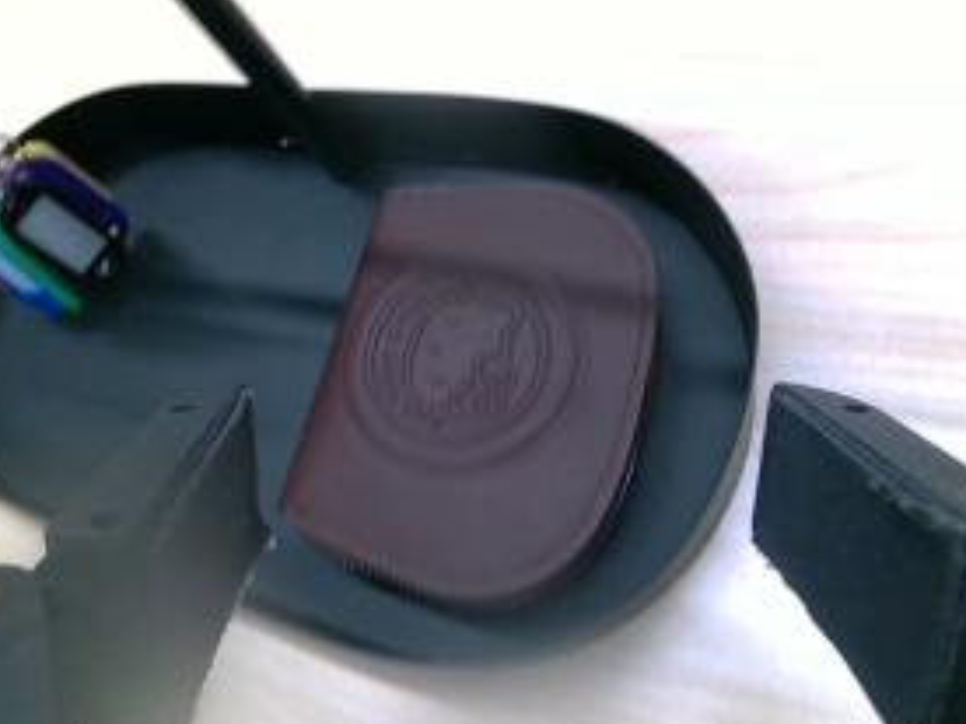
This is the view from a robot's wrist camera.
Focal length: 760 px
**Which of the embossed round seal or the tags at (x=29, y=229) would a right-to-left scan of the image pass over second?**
the tags

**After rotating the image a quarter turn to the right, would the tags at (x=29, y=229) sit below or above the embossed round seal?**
above

